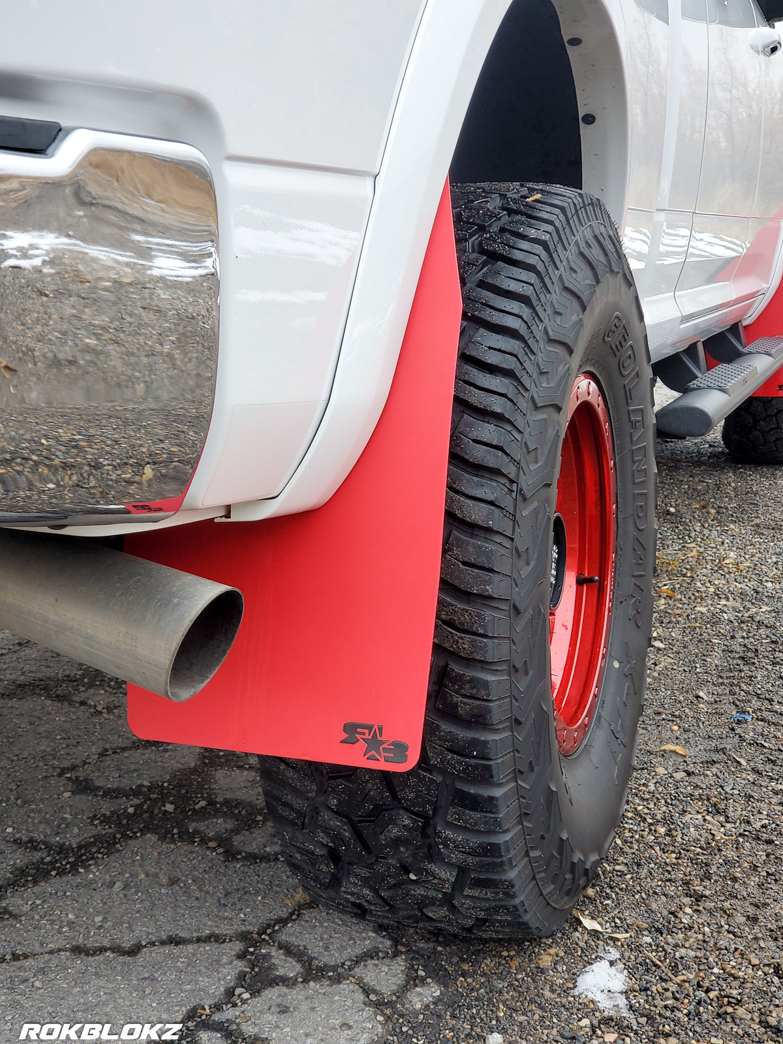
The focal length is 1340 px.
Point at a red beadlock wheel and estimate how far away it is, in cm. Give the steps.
Position in the image: (581, 565)
Endpoints: (571, 753), (590, 377)
Apparent size = sqrt((590 - 571)^2 + (753 - 377)^2) = 376 px
True size: about 47.7 cm
Distance = focal length * true size / apparent size = 1340 * 47.7 / 376 = 170.0 cm
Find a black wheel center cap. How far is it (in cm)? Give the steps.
Position in the image: (558, 562)
Endpoints: (554, 608), (560, 516)
Apparent size = sqrt((560 - 554)^2 + (608 - 516)^2) = 92 px
True size: about 11.7 cm
Distance = focal length * true size / apparent size = 1340 * 11.7 / 92 = 170.4 cm
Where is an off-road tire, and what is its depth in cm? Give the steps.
Position in the image: (497, 603)
Endpoints: (445, 926), (581, 196)
Apparent size = sqrt((581 - 445)^2 + (926 - 196)^2) = 743 px
True size: about 76.7 cm
Distance = focal length * true size / apparent size = 1340 * 76.7 / 743 = 138.3 cm
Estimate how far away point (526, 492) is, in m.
1.345
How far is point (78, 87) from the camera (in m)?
1.002
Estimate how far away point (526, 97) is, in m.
1.923
